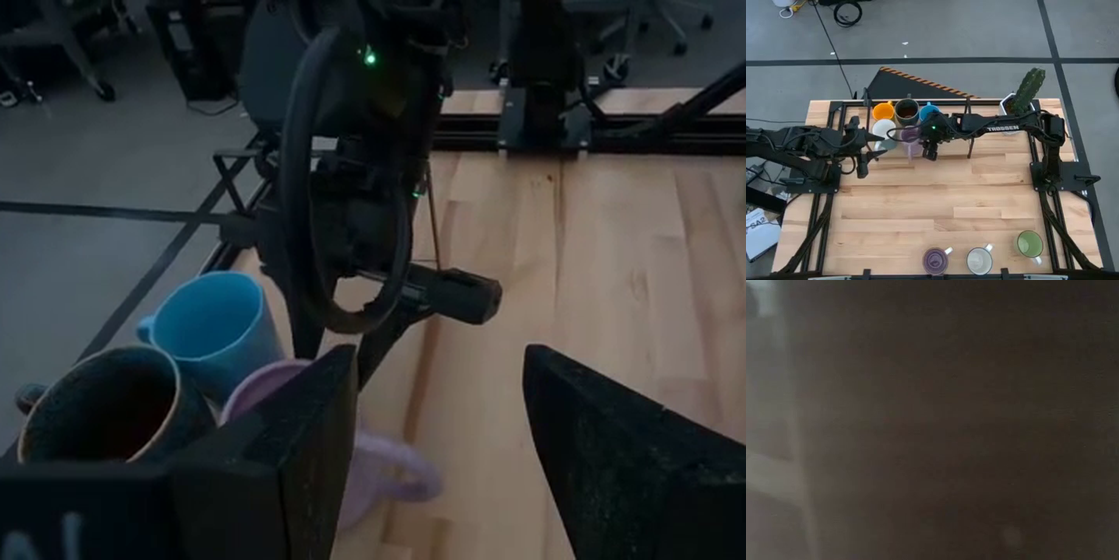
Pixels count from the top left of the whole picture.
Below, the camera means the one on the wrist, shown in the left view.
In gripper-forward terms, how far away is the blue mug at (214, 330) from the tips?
Around 28.5cm forward.
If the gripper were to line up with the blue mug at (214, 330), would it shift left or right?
Left, as far as I can tell.
